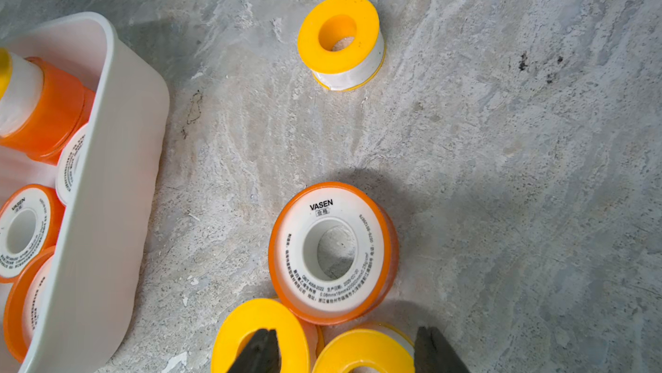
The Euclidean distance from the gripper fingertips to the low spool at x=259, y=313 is 3.4 in.
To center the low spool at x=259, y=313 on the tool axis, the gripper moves 1.7 in to the left and 2.1 in down.
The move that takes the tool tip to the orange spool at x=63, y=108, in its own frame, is 8.3 in to the left, 0.7 in up and 6.6 in forward.
